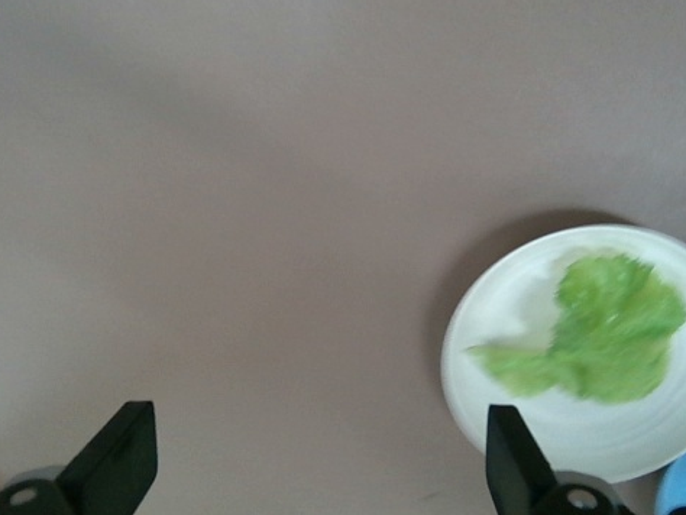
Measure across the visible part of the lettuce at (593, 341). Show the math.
Actual size ~ 13.9 cm
Opposite edges: (530, 395), (665, 282)
Size in the image = sqrt((665 - 530)**2 + (395 - 282)**2) = 176 px
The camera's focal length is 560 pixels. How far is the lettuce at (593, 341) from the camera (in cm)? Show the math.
Distance = focal length * actual size / size in the image = 560 * 13.9 / 176 = 44.2 cm
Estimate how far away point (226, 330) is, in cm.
48.9
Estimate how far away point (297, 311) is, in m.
0.478
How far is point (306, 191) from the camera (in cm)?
44.9
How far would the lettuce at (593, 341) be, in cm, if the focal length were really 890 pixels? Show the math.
Distance = focal length * actual size / size in the image = 890 * 13.9 / 176 = 70.3 cm
